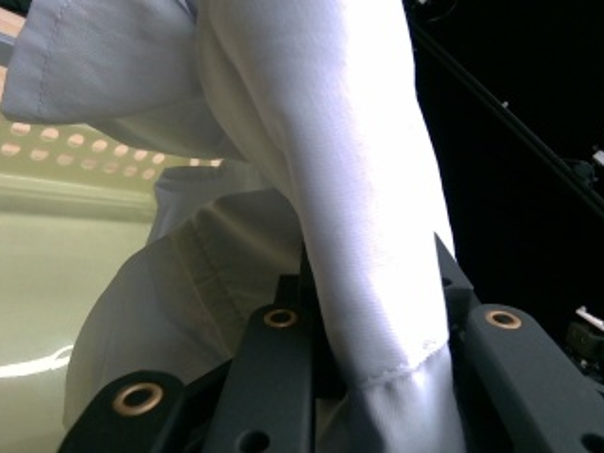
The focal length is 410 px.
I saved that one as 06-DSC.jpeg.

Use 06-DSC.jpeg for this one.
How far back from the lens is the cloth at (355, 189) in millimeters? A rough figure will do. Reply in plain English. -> Its depth is about 68 mm.
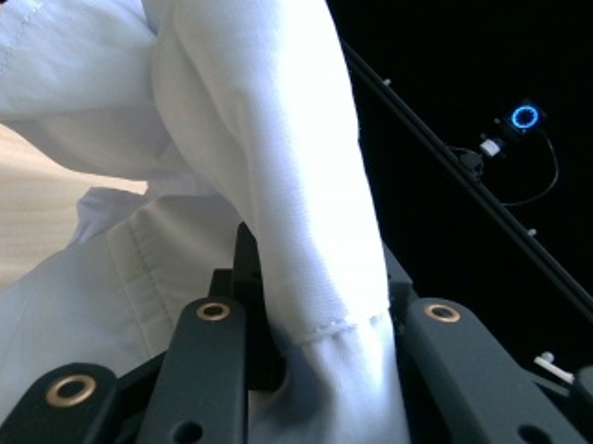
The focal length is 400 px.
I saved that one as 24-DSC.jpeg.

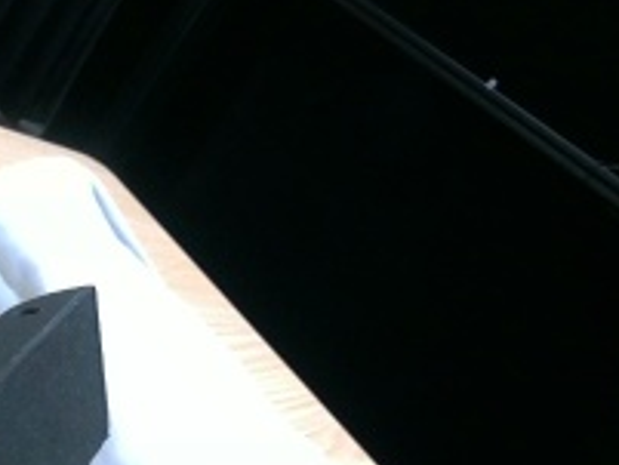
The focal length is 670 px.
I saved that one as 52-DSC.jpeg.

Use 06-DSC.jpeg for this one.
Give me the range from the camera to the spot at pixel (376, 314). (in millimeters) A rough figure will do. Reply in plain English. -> 68 mm from the camera.
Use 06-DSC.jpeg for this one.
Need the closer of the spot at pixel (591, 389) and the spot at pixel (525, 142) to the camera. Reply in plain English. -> the spot at pixel (591, 389)
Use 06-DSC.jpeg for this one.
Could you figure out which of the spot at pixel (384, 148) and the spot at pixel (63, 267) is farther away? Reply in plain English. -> the spot at pixel (63, 267)
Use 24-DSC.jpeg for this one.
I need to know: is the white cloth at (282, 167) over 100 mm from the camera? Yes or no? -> No
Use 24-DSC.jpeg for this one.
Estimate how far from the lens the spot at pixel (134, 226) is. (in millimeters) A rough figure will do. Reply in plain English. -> Estimated at 147 mm.
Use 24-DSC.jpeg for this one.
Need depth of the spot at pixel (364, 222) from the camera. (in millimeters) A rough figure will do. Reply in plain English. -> It's roughly 75 mm from the lens.
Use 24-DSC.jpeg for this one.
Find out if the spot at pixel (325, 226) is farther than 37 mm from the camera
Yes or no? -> Yes
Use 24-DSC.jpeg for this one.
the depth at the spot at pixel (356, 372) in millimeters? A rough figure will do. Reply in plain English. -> Roughly 67 mm.
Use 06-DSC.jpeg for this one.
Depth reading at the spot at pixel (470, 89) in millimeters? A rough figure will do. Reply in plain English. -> It's about 1362 mm away.
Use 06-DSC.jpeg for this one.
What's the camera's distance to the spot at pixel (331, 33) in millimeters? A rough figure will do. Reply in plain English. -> 69 mm or so.
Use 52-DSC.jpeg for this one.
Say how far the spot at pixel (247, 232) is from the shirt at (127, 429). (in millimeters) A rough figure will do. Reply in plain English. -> My estimate is 1358 mm.
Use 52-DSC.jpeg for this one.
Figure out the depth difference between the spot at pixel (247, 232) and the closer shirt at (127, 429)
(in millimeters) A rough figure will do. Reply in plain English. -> Depth difference is 1354 mm.
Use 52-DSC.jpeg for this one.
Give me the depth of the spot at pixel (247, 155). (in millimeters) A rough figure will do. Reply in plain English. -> Looks like 1524 mm.
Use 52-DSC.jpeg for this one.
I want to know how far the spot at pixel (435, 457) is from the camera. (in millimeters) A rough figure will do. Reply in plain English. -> It's 1199 mm away.
